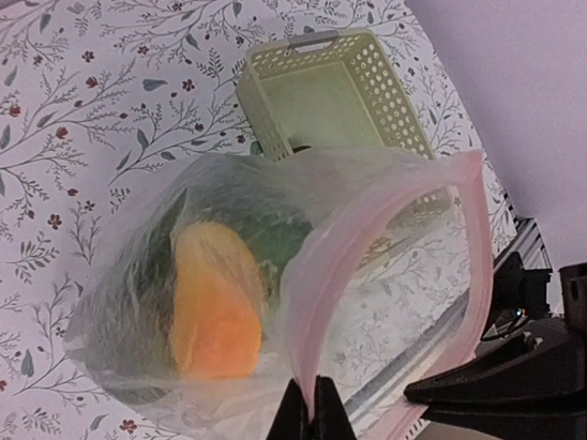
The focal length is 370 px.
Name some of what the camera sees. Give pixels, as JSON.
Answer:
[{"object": "zipper", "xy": [298, 319]}]

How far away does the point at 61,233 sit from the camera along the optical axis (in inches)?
14.01

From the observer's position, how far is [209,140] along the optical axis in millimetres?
440

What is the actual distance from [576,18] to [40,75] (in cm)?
81.8

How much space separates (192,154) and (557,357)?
413mm

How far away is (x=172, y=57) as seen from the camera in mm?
432

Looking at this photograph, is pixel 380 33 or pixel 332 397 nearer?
pixel 332 397

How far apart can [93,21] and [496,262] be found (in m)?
0.78

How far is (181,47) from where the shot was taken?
0.44 metres

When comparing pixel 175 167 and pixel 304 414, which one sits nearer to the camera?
pixel 304 414

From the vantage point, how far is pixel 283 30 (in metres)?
0.50

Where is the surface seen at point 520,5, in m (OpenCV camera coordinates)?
(0.409, -0.387, 0.494)

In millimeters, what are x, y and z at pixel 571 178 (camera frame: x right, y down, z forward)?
(557, -79, 583)

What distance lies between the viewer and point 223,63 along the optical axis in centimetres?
45.9

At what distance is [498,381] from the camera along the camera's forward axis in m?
0.12

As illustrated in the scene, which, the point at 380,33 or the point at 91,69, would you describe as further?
the point at 380,33

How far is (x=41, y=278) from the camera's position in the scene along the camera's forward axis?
34.0cm

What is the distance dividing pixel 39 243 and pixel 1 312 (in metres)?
0.09
